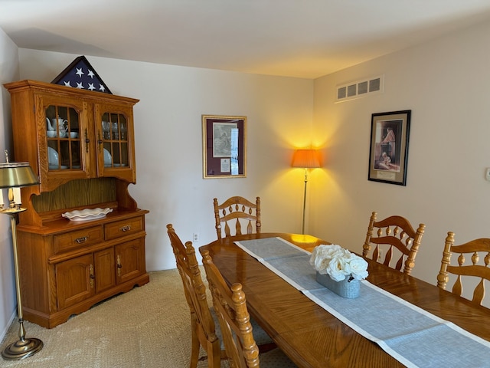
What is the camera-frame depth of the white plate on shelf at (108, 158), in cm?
290.4
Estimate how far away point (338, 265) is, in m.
1.416
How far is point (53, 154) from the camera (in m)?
2.506
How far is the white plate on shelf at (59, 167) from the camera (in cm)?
252.0
